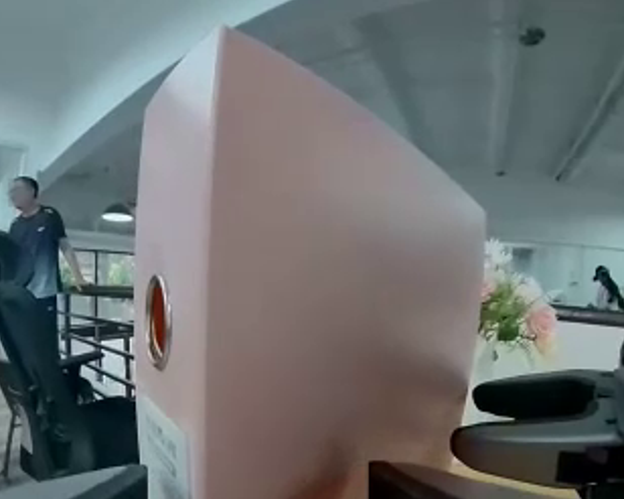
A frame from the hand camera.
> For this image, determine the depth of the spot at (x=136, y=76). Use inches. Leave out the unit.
64.2
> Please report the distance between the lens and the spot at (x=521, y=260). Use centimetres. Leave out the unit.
503.8
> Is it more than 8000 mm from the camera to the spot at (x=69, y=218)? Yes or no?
No
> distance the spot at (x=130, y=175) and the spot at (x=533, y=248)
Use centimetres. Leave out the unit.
707.6
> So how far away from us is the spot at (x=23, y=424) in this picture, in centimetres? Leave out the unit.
55.9
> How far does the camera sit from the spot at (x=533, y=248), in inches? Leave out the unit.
194.8
